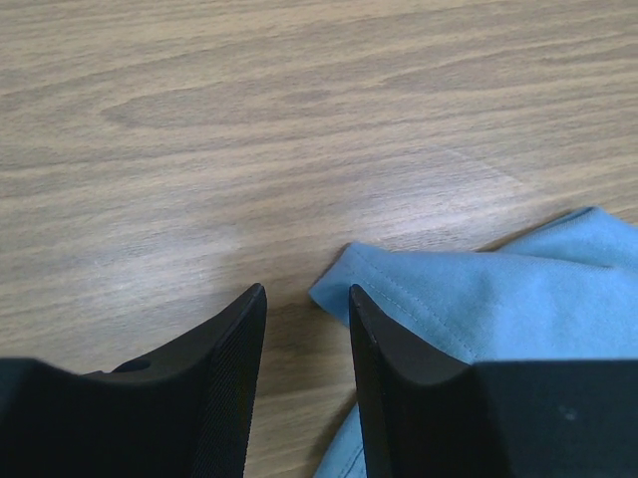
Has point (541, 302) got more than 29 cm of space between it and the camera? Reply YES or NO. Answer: NO.
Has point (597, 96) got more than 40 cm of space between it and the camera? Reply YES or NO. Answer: NO.
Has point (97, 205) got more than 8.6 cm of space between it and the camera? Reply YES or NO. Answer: YES.
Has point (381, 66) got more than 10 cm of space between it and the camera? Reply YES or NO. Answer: YES.
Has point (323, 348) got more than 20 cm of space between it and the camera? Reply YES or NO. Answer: NO.
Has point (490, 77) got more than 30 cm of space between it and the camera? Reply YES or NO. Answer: NO.
